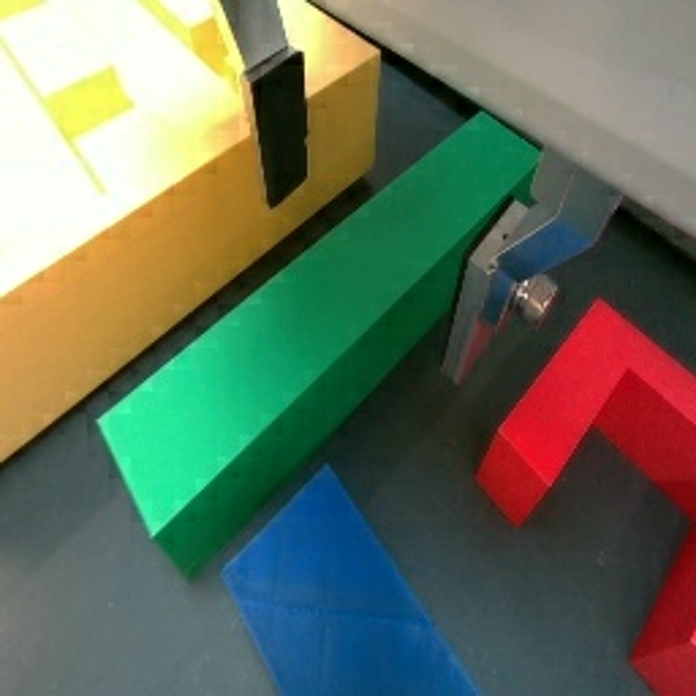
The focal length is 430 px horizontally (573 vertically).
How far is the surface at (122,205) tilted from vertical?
89°
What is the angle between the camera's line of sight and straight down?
36°
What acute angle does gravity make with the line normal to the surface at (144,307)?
90°
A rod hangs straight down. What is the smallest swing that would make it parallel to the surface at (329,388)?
1°
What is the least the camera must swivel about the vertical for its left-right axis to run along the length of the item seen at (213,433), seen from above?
43°
